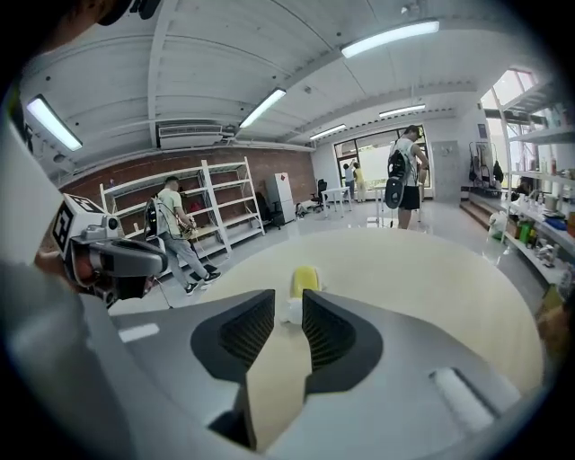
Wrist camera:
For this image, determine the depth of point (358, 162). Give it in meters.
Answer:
4.833
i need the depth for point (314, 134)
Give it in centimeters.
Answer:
435.6
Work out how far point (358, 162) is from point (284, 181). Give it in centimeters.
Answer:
331.9
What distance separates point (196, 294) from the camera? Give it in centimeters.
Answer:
157.4
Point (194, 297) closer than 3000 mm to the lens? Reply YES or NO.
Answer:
YES
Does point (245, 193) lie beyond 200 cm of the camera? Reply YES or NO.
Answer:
YES
